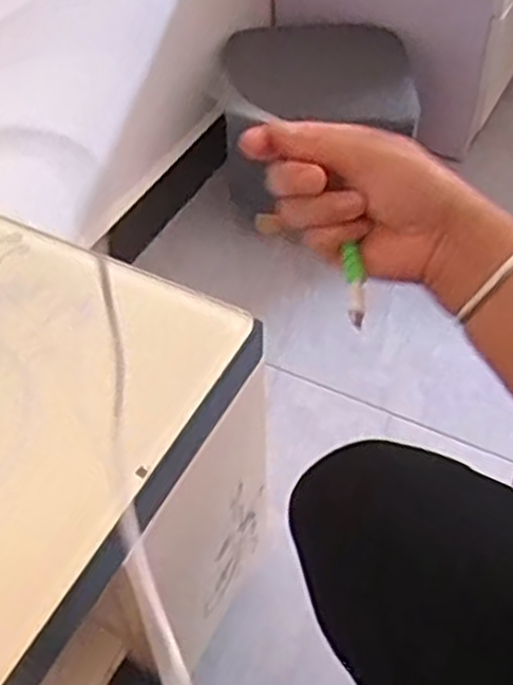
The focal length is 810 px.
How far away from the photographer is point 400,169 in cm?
41.5

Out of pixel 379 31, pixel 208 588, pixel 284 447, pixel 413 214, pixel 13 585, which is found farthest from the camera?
pixel 379 31

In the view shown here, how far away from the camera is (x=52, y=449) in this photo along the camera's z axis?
53.0 cm

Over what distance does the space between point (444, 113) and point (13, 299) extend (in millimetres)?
990

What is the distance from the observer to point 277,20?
127.5 cm

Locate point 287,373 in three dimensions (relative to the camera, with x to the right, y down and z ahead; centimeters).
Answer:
(4.0, 3.9, 102.9)

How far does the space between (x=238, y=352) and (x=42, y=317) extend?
140 mm

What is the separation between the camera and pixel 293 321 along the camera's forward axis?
1.07m

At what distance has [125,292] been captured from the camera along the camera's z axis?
578mm

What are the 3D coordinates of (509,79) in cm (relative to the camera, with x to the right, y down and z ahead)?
(41.5, -43.1, 131.3)

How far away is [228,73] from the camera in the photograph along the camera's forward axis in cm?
136.4

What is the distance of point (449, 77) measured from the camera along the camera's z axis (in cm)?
129.3

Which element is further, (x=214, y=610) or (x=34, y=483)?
(x=214, y=610)

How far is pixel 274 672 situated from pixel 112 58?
106.2cm

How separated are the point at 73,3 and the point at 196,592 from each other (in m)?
1.07

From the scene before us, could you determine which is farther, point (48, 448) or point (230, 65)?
point (230, 65)

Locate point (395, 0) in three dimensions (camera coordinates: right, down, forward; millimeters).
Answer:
(207, -510, 1190)

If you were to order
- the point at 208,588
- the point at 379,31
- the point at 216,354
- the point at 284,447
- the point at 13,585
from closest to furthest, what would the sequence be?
the point at 13,585 < the point at 216,354 < the point at 208,588 < the point at 284,447 < the point at 379,31

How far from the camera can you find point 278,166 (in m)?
0.44

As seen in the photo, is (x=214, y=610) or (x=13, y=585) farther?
(x=214, y=610)

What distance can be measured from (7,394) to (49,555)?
0.357 ft

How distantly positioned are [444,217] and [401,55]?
949 millimetres

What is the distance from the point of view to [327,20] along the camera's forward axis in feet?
4.11
